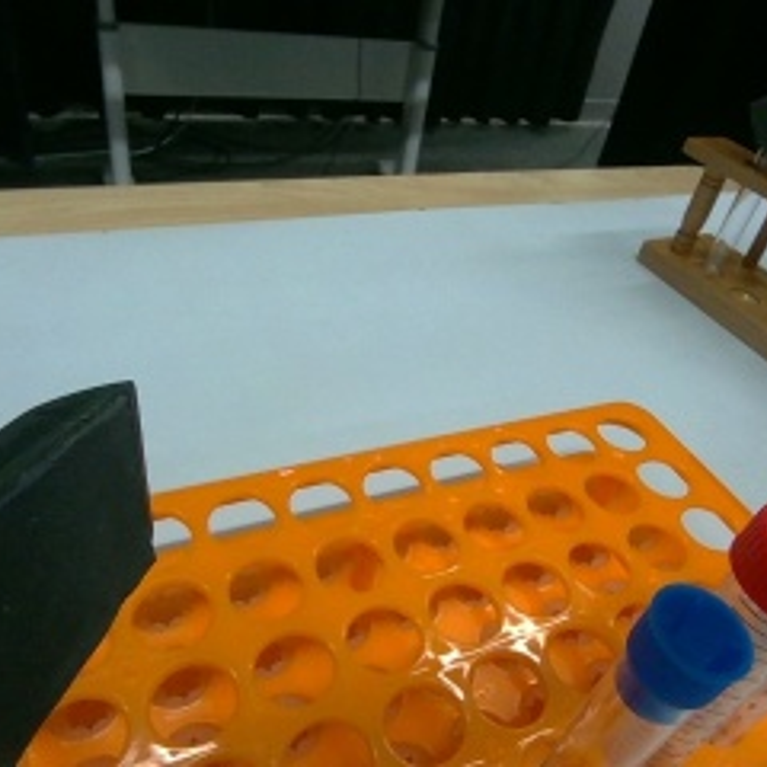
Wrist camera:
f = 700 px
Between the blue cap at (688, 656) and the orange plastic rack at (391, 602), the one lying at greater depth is the orange plastic rack.
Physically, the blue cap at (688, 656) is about 2.2 cm in length.
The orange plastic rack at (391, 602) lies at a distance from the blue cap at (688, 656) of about 8.9 cm.
